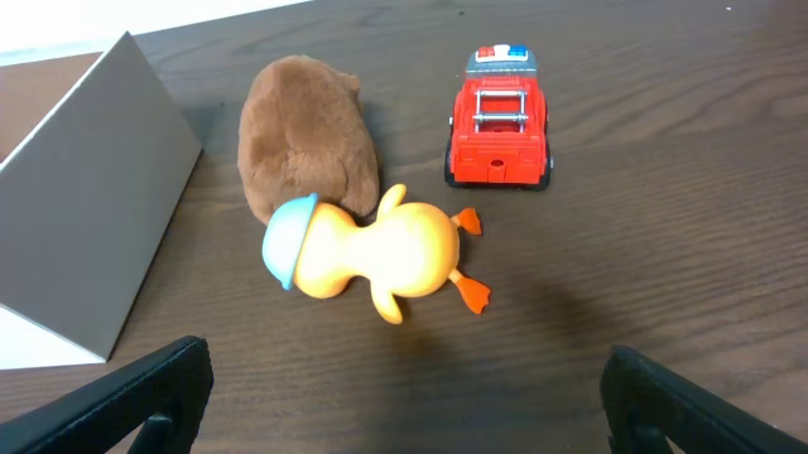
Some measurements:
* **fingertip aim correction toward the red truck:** right: 5.5 cm; up: 1.3 cm
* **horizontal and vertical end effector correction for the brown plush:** left: 5.3 cm; up: 1.3 cm
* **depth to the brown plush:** 23.1 cm
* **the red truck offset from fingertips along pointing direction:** 16.1 cm
